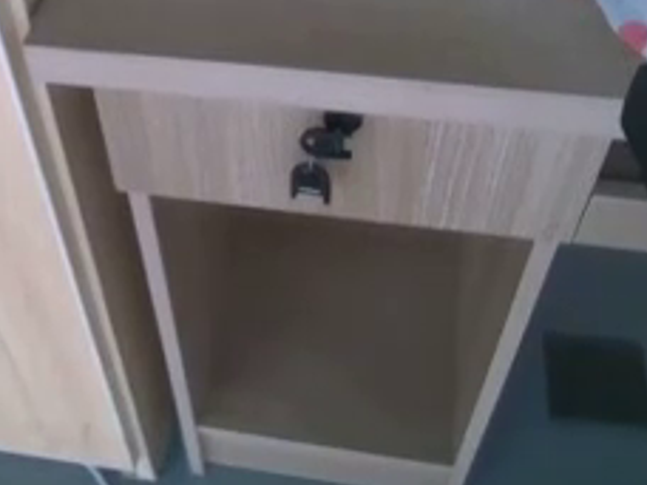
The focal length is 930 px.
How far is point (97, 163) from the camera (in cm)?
65.3
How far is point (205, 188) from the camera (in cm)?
59.5
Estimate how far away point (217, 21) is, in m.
0.514
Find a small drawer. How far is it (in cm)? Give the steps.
Location: (480, 180)
Edges: (107, 139), (590, 190)
Size in pixels = sqrt((590 - 107)^2 + (190 - 139)^2) = 486 px
Actual size: about 28.8 cm
Depth = focal length * actual size / size in pixels = 930 * 28.8 / 486 = 55.1 cm
